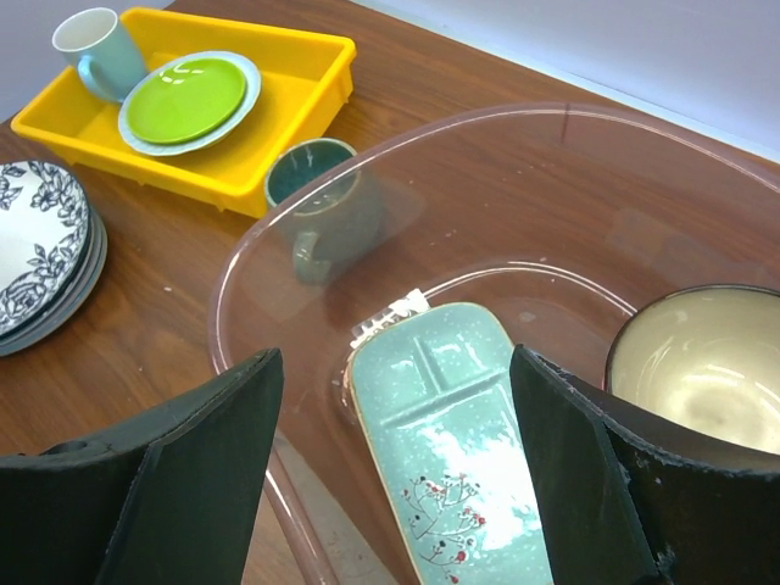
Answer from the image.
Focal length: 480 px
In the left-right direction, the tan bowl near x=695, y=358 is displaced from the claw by 185 millimeters right.
